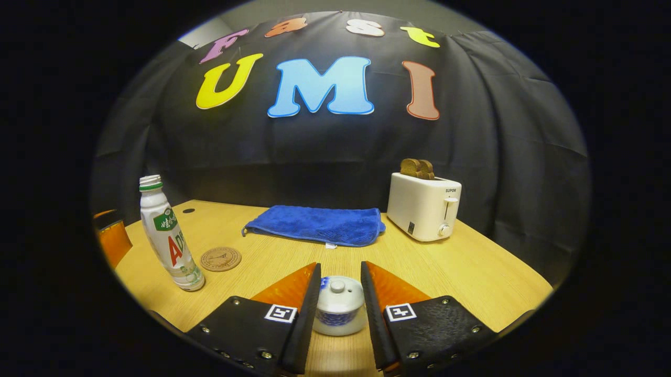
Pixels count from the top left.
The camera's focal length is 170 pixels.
the point at (322, 144) compared to the lidded white-and-blue ceramic teapot at (339, 306), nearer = lidded white-and-blue ceramic teapot at (339, 306)
depth at the point at (281, 256) (centimeters) = 28.3
sensor-to-point at (352, 187) distance (centimeters) = 54.6
